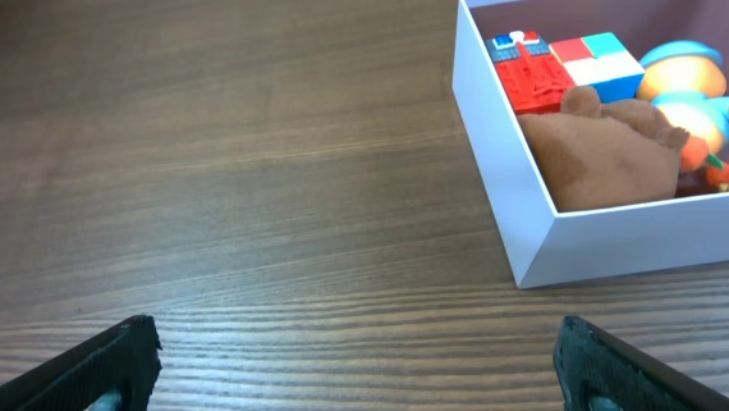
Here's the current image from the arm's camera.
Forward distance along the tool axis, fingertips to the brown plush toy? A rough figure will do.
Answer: 14 centimetres.
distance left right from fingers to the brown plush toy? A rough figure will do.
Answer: Right: 14 centimetres.
